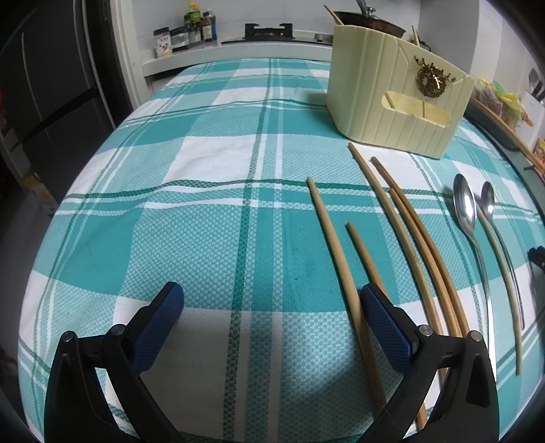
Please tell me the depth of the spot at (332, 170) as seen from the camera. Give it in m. 0.170
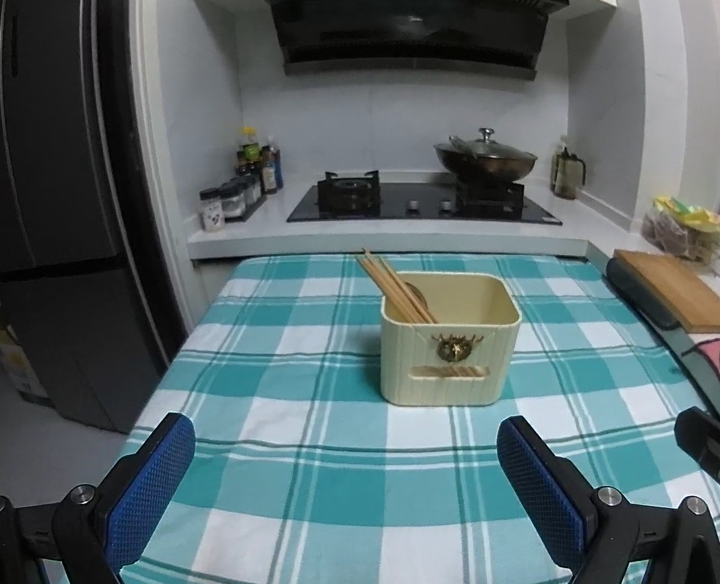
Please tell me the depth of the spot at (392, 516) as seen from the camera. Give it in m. 0.301
